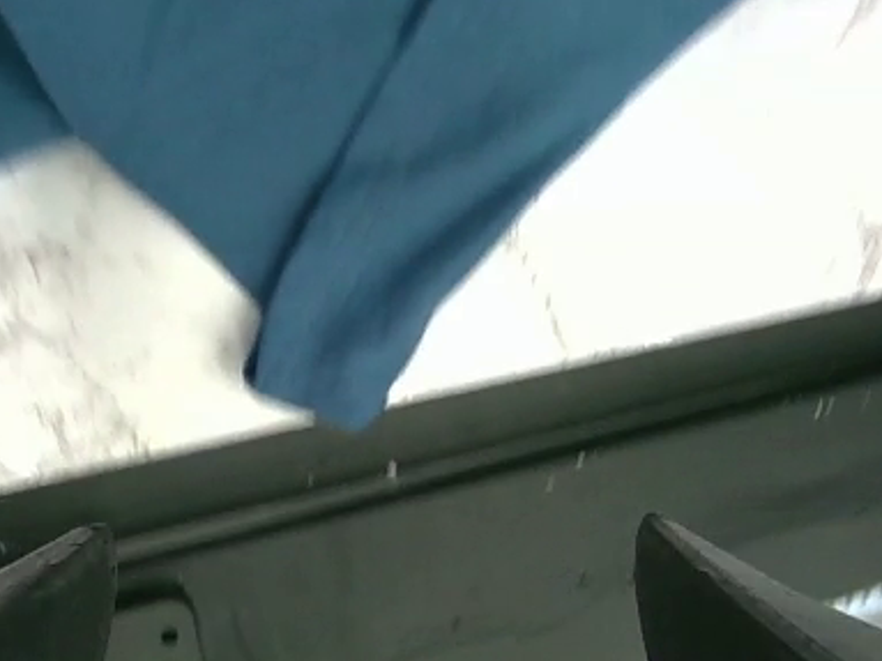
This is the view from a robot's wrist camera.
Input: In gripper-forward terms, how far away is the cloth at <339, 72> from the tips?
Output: ~15.7 centimetres.
